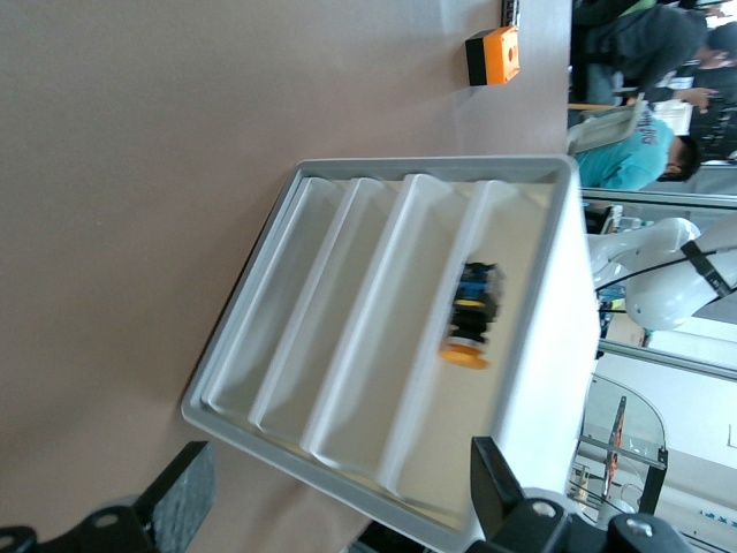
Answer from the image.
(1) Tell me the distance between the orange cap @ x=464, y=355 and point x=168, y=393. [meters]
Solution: Somewhere around 0.270 m.
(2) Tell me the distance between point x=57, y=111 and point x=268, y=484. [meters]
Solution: Somewhere around 0.444 m.
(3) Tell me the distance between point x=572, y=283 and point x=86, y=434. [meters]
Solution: Somewhere around 0.413 m.
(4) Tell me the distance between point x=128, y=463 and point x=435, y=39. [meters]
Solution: Somewhere around 0.680 m.
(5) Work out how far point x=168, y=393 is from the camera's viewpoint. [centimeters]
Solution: Its depth is about 40.7 cm.
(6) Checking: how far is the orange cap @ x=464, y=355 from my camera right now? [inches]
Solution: Somewhere near 13.1 in.
